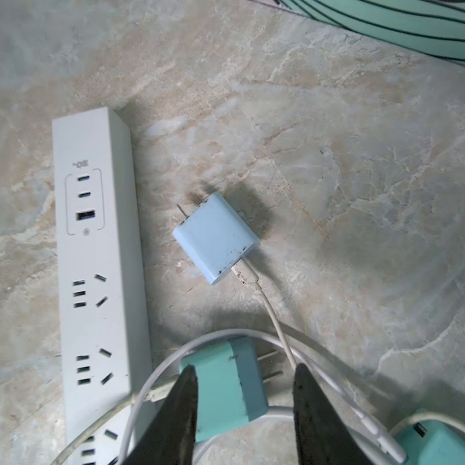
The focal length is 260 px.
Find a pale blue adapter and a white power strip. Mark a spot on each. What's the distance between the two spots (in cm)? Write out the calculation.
Pale blue adapter: pixel (215, 238), depth ≈ 17.1 cm
White power strip: pixel (107, 364), depth ≈ 16.3 cm
Offset in the image plane ≈ 9.9 cm
Depth offset = 17.1 - 16.3 = 0.8 cm
Straight-line distance = √(offset in the image plane² + depth offset²) = √(9.9² + 0.8²) = 9.9 cm
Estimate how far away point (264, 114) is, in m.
0.210
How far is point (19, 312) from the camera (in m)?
0.202
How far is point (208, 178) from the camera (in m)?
0.205
